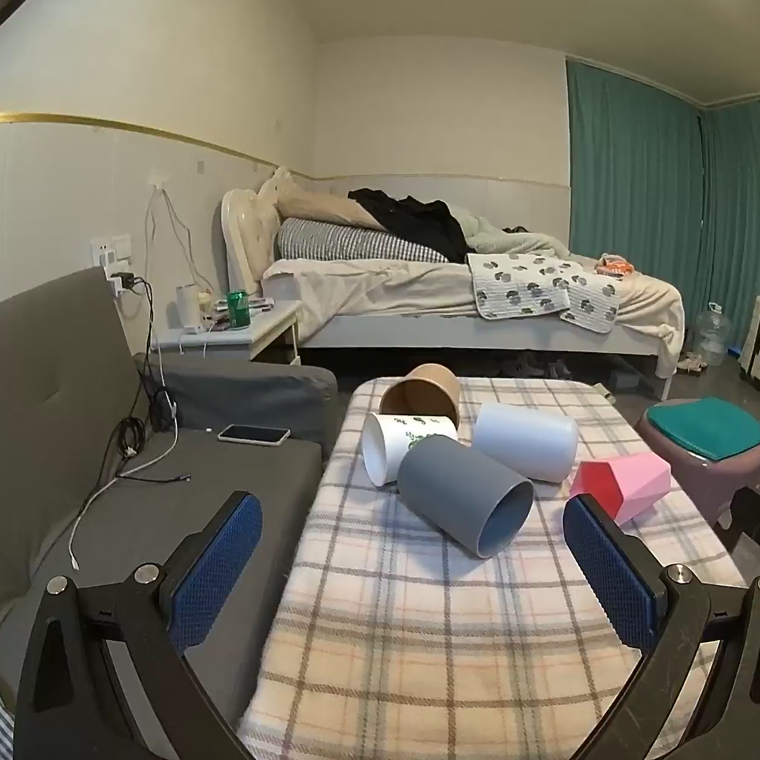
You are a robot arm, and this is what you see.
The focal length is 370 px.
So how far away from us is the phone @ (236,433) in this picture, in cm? 78.8 cm
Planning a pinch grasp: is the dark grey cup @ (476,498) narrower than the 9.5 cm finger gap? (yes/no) yes
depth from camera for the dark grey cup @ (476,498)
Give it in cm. 25.5 cm
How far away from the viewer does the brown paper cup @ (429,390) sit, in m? 0.403 m
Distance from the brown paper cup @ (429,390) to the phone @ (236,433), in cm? 58.2 cm
